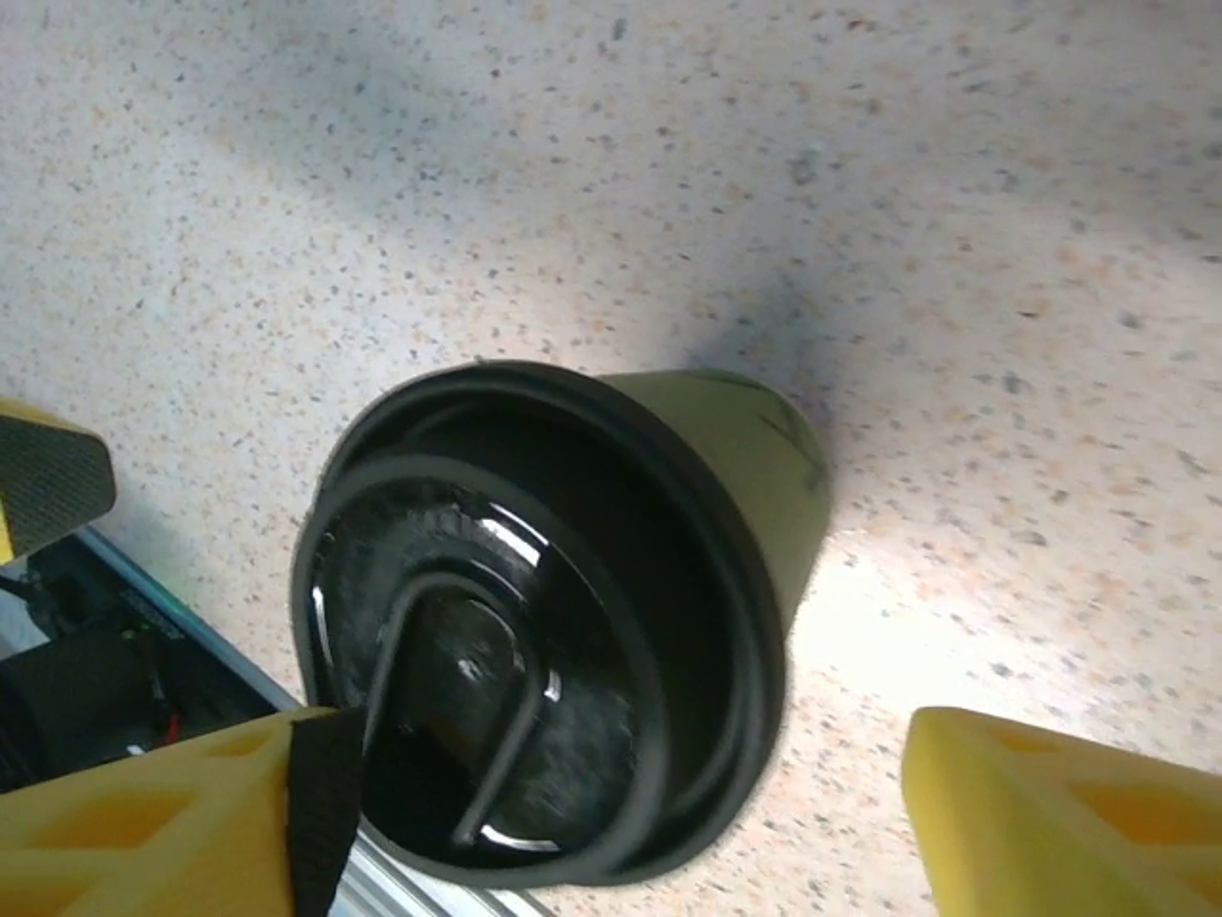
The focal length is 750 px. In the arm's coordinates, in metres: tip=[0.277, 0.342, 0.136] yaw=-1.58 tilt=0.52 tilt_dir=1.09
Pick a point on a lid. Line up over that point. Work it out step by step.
Lid: at (537, 633)
Where the gripper would land: (649, 715)
Offset right in the image ≈ -0.018 m
Offset up in the image ≈ 0.008 m
Image right, in the arm's axes = (cos(yaw), sin(yaw)) = (cos(-1.58), sin(-1.58)) = (-0.009, -1.000)
Image up, in the arm's axes = (-sin(yaw), cos(yaw)) = (1.000, -0.009)
Move = offset right * image right + offset up * image up = -0.018 * (-0.009, -1.000) + 0.008 * (1.000, -0.009) = (0.008, 0.018) m
New position = tip + move = (0.277, 0.342) + (0.008, 0.018) = (0.285, 0.360) m
Length of the move = sqrt(0.008^2 + 0.018^2) = 0.01970 m
Lined up already (within 0.02 m)? 0.01970 < 0.02, so yes
